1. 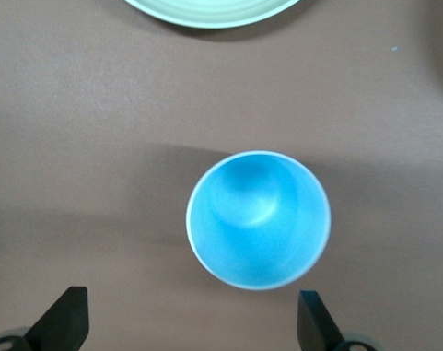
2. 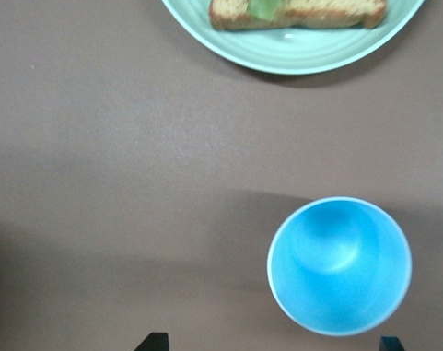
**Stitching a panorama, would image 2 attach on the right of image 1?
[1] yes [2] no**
[2] no

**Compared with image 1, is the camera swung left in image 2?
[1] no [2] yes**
[2] yes

